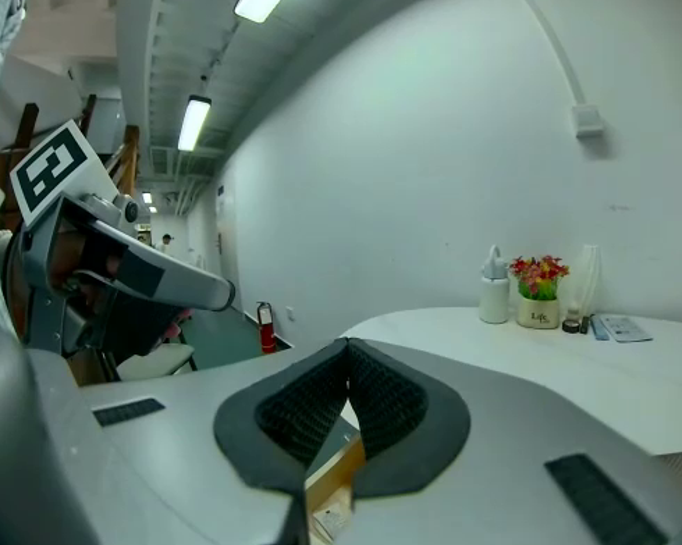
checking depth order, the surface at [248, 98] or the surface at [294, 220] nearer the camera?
Closer: the surface at [294, 220]

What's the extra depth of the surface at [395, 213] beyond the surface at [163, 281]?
Approximately 2.4 feet.

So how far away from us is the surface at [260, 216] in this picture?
Maybe 6.1 feet.

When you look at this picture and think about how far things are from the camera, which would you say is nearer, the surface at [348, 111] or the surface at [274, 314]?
The surface at [348, 111] is in front.

